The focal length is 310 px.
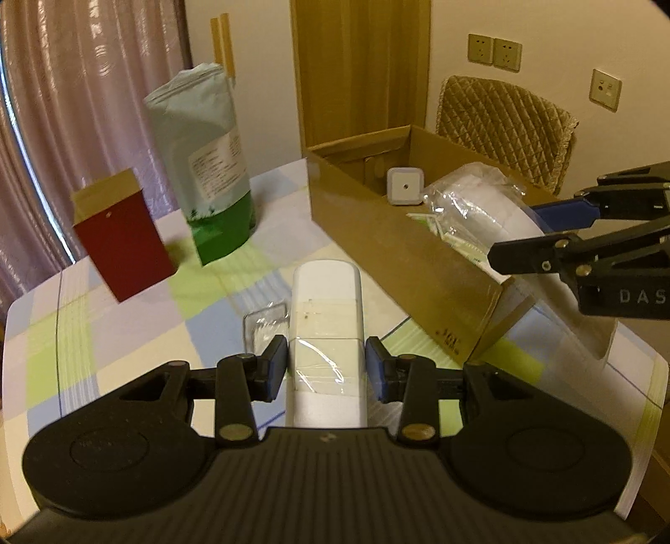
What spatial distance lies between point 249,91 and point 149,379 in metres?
0.883

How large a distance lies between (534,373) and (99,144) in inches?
60.83

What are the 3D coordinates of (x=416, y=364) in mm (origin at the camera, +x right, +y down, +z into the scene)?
(28, 31, 93)

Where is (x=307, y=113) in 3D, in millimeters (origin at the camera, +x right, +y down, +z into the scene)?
(-47, -343, 640)

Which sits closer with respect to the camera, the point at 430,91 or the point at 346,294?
the point at 346,294

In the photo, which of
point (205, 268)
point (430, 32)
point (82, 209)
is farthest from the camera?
point (430, 32)

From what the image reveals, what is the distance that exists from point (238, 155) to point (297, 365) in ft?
1.248

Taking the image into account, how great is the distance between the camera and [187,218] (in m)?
0.406

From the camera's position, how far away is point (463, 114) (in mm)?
787

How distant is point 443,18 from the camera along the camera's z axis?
0.696 m

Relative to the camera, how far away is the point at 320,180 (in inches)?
17.02

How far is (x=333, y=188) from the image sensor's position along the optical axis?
407mm

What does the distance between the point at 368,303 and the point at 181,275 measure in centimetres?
28.0

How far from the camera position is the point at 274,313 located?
38.3 centimetres

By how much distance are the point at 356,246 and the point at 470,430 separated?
364 mm

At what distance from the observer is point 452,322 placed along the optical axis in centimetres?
29.3

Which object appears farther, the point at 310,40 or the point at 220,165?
the point at 310,40

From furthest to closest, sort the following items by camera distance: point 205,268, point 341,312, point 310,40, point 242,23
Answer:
point 242,23
point 310,40
point 205,268
point 341,312

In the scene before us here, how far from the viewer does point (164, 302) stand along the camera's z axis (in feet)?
1.309

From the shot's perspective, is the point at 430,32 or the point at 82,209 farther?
the point at 430,32

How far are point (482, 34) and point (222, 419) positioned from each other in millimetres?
1033

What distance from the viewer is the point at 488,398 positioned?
6.8 centimetres

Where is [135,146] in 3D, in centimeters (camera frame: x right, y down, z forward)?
(-84.1, -52.3, 110.1)
